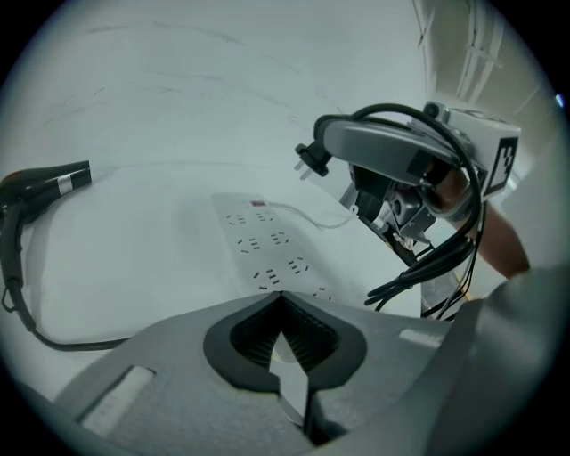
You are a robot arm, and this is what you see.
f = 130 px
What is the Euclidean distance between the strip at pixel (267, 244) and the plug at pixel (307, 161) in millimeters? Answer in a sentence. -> The strip at pixel (267, 244) and the plug at pixel (307, 161) sit about 99 millimetres from each other.
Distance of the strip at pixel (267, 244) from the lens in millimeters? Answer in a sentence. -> Looking through the camera, the strip at pixel (267, 244) is about 155 millimetres away.
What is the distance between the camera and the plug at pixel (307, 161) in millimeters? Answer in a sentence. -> The camera is separated from the plug at pixel (307, 161) by 99 millimetres.
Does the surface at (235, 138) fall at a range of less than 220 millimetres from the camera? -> No
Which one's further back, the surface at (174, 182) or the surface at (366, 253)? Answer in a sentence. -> Of the surface at (174, 182) and the surface at (366, 253), the one sitting further away is the surface at (366, 253).
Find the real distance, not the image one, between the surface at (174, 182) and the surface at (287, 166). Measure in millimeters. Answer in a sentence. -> The surface at (174, 182) and the surface at (287, 166) are 400 millimetres apart.
